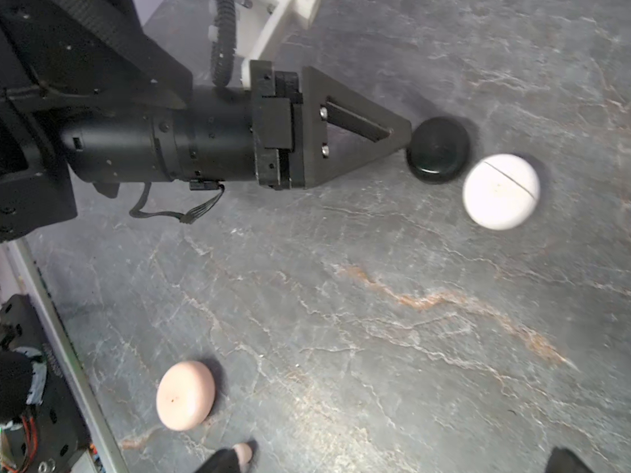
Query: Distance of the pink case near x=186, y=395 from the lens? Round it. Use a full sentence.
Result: In camera coordinates, the pink case near x=186, y=395 has a depth of 32 cm.
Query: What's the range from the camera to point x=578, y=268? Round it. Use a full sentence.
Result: The distance from the camera to point x=578, y=268 is 22 cm.
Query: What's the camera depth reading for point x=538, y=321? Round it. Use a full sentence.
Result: By my estimate, point x=538, y=321 is 22 cm from the camera.
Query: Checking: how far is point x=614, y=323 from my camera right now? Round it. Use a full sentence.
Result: The picture puts point x=614, y=323 at a depth of 20 cm.
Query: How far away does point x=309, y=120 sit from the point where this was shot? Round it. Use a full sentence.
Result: The depth of point x=309, y=120 is 23 cm.
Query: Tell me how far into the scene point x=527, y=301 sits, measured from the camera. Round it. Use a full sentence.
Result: Point x=527, y=301 is at a depth of 23 cm.
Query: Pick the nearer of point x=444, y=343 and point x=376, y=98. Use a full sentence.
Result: Checking point x=444, y=343 against point x=376, y=98, the one with less depth is point x=444, y=343.
